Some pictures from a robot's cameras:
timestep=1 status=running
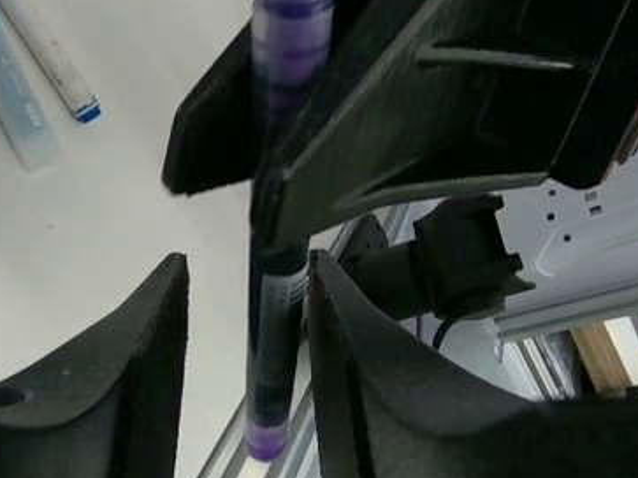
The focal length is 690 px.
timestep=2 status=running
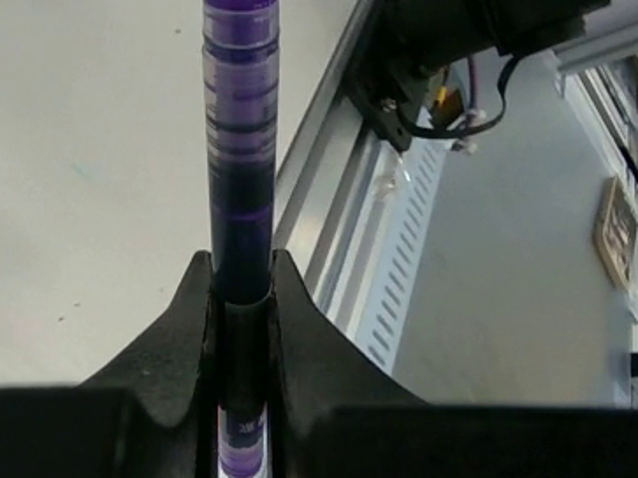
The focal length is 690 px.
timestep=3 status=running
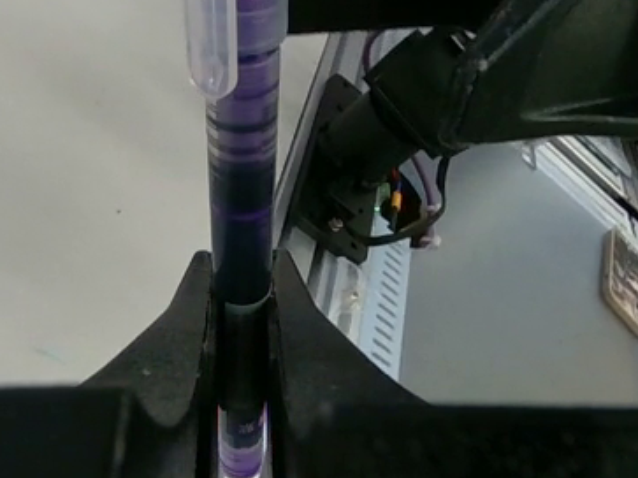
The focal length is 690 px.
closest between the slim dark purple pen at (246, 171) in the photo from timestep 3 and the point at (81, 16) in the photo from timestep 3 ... the slim dark purple pen at (246, 171) in the photo from timestep 3
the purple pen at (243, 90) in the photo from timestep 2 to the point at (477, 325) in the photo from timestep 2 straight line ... 18.0 in
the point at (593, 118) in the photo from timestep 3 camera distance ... 4.4 in
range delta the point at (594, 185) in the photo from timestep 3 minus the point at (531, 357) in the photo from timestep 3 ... 12.8 in
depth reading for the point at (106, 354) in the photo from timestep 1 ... 3.5 in
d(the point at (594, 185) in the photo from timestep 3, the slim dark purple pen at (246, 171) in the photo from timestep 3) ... 36.9 in
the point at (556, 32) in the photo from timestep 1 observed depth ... 5.2 in
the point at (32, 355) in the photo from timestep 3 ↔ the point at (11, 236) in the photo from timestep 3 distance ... 2.5 in
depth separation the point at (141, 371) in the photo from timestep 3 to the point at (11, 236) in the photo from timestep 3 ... 10.1 in
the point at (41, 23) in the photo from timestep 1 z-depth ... 14.3 in
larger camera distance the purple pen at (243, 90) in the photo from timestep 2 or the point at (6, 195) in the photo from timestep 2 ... the point at (6, 195) in the photo from timestep 2
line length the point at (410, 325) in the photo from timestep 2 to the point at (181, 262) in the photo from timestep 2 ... 7.4 in
